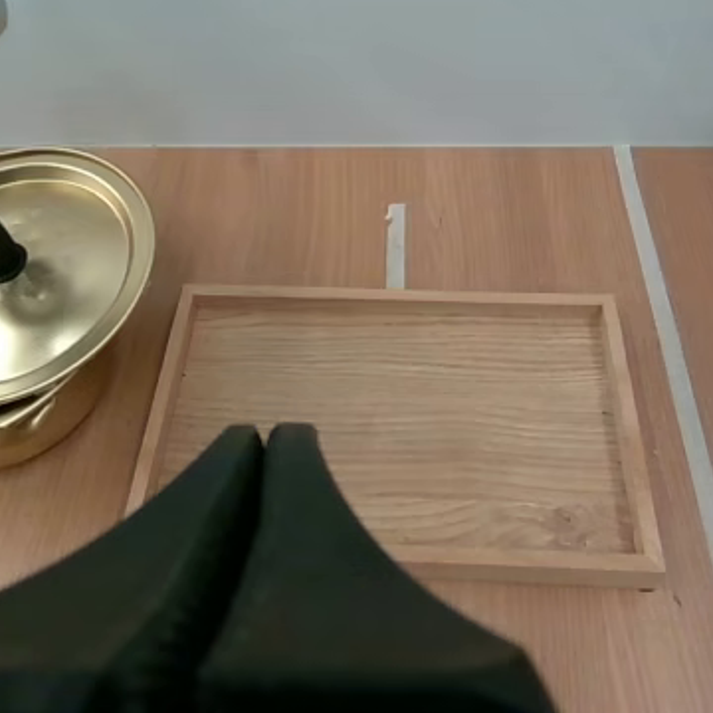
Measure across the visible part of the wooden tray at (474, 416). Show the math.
Actual span ≈ 25.9 cm
Opposite edges: (149, 418), (640, 442)
Span in pixels = √((640 − 149)² + (442 − 418)²) = 492 px
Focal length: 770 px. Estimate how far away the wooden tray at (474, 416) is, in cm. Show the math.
Depth = focal length × actual span ÷ span in pixels = 770 × 25.9 ÷ 492 = 40.5 cm
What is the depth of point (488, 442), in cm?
41.4
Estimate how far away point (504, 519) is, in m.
0.387
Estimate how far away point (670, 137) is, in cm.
55.6
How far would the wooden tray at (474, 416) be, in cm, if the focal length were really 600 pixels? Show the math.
Depth = focal length × actual span ÷ span in pixels = 600 × 25.9 ÷ 492 = 31.6 cm
